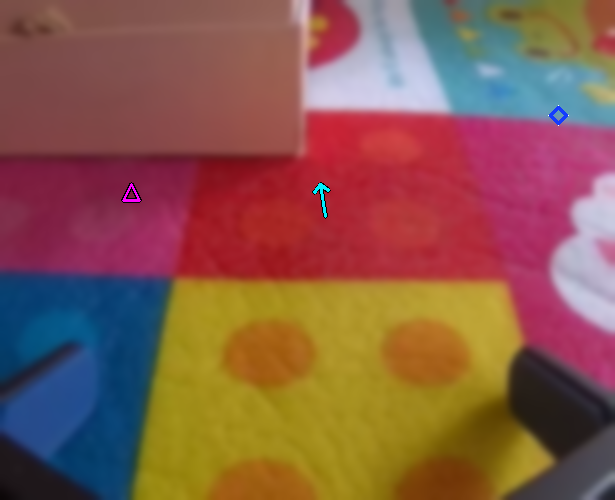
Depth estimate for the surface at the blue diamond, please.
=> 26.2 cm
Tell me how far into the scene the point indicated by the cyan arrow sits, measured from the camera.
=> 22.1 cm
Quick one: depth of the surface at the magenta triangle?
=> 21.6 cm
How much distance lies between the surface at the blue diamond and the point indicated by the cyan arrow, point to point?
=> 12.0 cm
